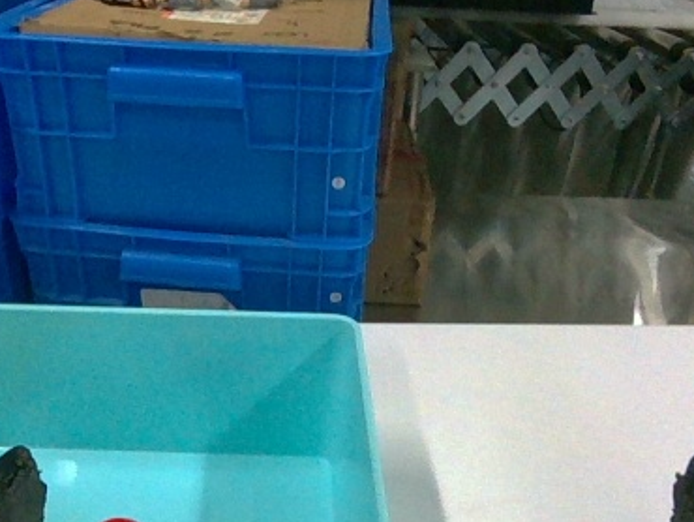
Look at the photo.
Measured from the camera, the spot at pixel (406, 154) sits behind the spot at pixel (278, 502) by 769 millimeters.
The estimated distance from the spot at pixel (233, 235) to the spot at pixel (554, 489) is 325 millimeters.
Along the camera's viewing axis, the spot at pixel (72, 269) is 655 millimeters out.
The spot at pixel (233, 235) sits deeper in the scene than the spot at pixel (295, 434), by 186 millimeters.
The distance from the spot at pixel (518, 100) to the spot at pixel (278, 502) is 1299 millimeters.
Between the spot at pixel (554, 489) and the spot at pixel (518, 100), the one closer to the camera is the spot at pixel (554, 489).
